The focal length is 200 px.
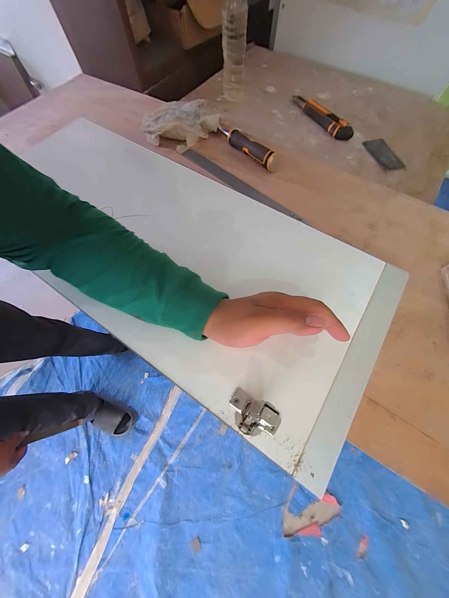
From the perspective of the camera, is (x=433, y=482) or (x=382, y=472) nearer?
(x=433, y=482)

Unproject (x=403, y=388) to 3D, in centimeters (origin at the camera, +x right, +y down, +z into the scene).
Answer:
(24.2, 12.1, 26.9)

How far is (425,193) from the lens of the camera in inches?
16.23

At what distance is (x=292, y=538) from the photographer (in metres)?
0.768

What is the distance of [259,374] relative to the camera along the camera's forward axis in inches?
9.93

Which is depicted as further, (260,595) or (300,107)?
(260,595)

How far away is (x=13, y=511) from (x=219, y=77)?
1.715m

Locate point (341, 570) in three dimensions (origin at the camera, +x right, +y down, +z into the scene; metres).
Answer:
(0.432, 1.001, 0.734)

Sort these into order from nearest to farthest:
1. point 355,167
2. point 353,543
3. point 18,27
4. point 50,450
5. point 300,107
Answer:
point 355,167 → point 300,107 → point 18,27 → point 353,543 → point 50,450

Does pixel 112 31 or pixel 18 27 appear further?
pixel 18 27

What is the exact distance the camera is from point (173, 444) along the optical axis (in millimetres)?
883

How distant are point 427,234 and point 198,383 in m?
0.467

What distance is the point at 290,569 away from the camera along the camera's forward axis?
2.413 feet

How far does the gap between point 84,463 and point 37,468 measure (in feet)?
0.622

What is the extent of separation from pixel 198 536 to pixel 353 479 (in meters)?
0.666

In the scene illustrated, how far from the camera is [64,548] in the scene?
747mm

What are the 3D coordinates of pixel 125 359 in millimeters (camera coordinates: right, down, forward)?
(-503, 308, 1017)

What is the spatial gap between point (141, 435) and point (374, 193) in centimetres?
116.5

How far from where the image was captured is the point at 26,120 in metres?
0.513

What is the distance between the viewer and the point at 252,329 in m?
0.191

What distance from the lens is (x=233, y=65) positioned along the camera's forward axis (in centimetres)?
50.8

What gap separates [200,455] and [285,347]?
0.883 m

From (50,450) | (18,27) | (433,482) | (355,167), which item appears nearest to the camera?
(433,482)
